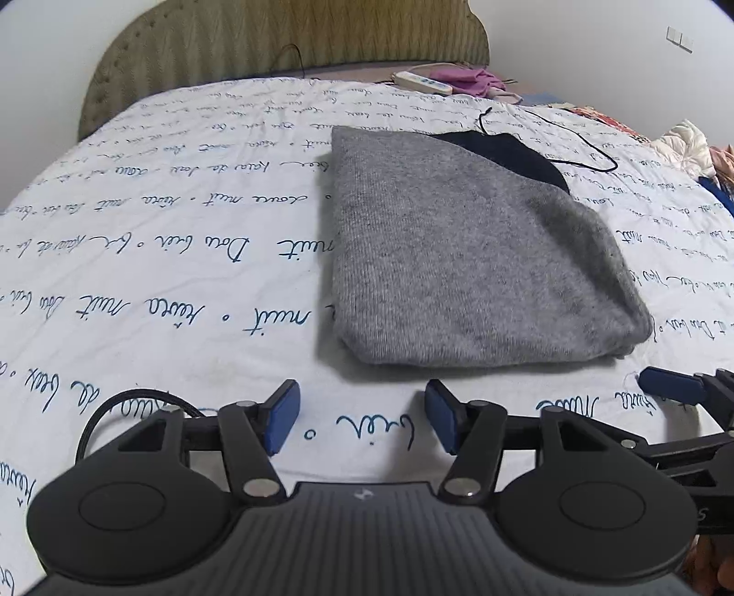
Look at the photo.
<question>Can you tell how far the folded grey knitted sweater @ (468, 257) is from the camera?</question>
<answer>~20.0 cm</answer>
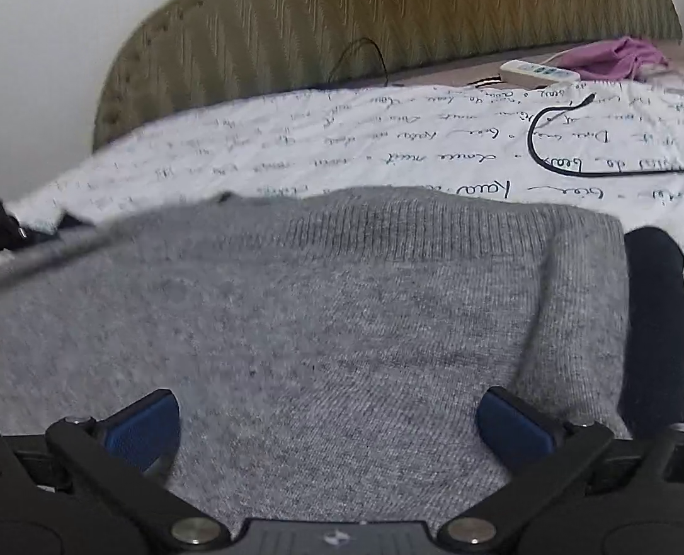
<question>Can you tell how far the purple cloth @ (618, 52) is from the camera?</question>
<answer>~70.8 cm</answer>
